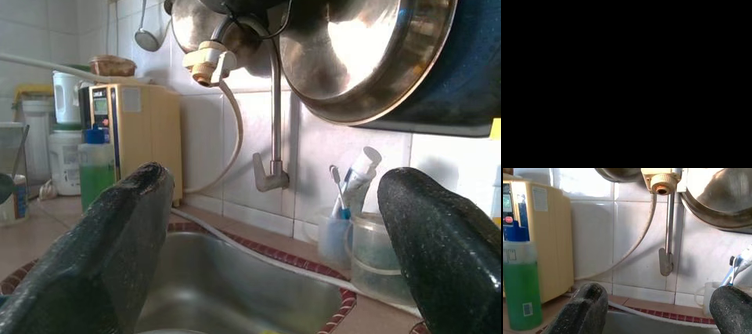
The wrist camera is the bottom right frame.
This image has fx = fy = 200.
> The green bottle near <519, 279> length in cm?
21.0 cm
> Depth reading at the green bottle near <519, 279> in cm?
37.4 cm
